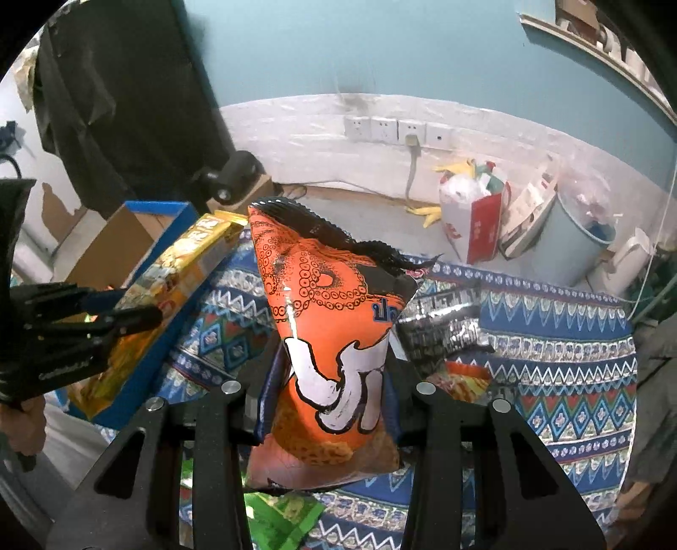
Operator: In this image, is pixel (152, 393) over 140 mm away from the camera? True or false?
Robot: True
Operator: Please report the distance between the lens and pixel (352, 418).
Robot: Around 87 mm
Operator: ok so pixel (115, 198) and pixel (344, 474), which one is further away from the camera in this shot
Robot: Pixel (115, 198)
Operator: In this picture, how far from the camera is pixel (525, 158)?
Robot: Around 555 mm
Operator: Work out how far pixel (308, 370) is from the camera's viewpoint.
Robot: Around 90 mm
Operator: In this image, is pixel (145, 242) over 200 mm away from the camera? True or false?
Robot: True
